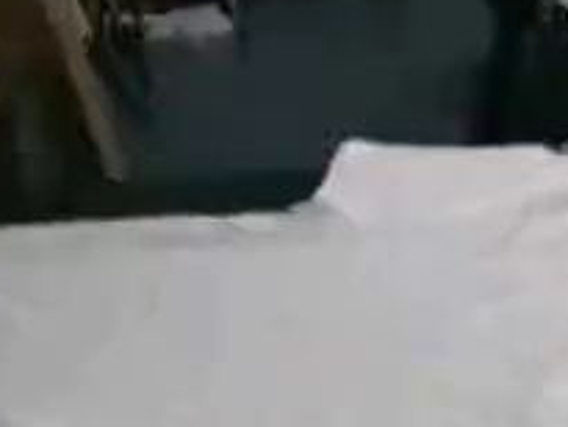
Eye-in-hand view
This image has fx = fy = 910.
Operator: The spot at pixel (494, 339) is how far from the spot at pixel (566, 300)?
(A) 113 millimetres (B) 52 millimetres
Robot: B
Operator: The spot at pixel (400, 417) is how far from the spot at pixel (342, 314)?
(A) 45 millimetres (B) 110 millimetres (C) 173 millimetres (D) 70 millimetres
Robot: B
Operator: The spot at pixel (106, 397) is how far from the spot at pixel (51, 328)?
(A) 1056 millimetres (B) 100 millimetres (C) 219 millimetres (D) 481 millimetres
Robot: B
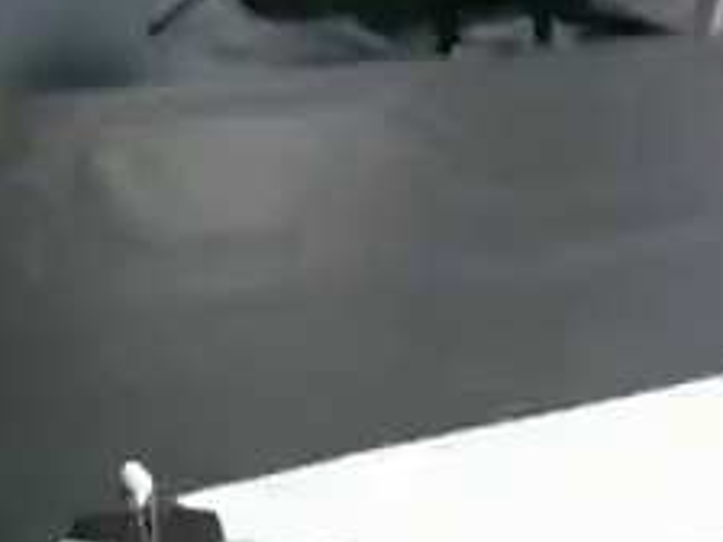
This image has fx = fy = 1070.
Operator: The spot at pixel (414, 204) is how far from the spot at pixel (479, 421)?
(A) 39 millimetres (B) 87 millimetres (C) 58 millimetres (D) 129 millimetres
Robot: D
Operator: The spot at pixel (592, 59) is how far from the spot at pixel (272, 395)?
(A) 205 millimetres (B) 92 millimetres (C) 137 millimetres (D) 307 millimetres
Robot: D
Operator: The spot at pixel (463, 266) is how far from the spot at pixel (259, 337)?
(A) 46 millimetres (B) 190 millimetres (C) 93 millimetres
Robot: C
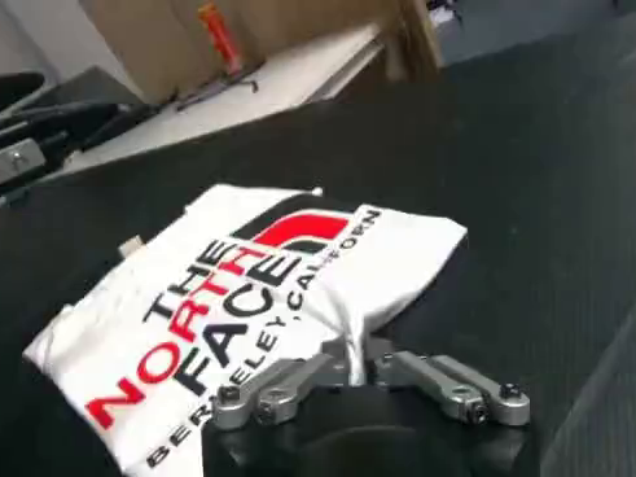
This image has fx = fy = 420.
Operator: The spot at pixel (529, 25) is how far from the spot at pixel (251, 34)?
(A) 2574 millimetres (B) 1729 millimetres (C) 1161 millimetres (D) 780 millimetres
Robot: A
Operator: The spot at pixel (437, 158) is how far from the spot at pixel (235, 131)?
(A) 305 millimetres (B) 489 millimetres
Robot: B
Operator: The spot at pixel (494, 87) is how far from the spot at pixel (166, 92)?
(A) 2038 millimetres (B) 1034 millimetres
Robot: A
